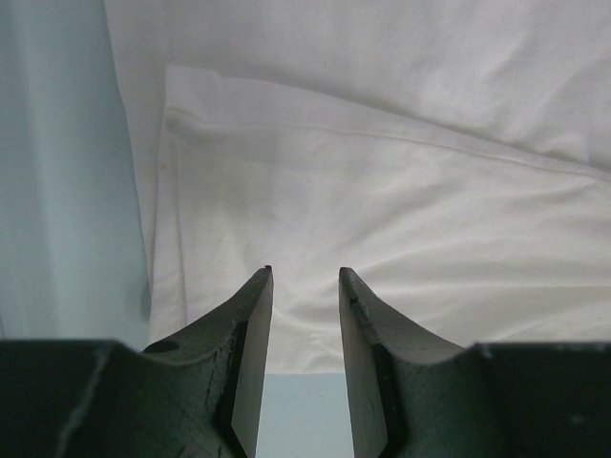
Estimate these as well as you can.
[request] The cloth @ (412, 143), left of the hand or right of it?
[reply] Right, as far as I can tell.
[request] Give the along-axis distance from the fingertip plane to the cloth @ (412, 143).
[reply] 52 mm more.
